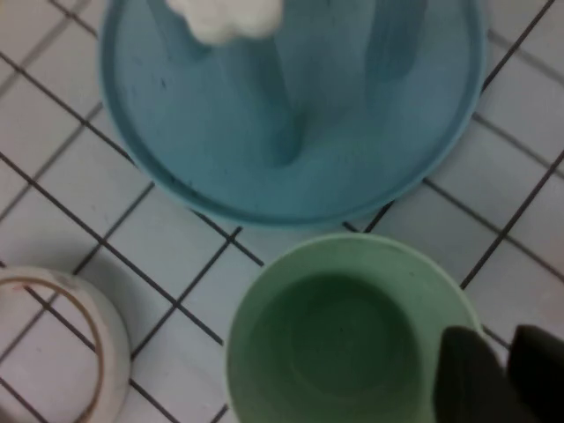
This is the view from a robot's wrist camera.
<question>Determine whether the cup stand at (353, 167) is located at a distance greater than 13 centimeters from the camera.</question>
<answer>Yes</answer>
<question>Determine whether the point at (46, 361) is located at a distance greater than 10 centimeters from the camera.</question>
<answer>Yes</answer>
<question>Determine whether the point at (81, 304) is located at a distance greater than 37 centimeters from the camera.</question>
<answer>No</answer>
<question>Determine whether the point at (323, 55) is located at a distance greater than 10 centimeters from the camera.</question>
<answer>Yes</answer>
